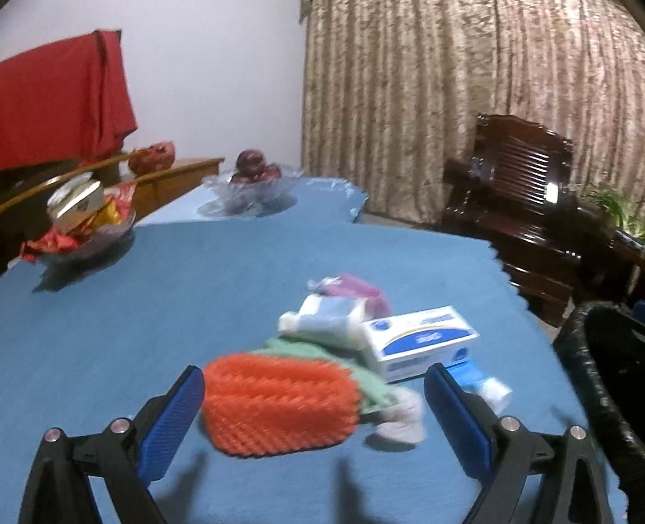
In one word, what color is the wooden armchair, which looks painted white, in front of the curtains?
Brown

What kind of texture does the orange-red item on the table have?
Bumpy, woven-looking

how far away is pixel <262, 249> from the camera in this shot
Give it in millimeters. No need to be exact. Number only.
462

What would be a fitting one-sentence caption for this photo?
A robot gripper reaches toward a small pile of household items on a blue-covered table.

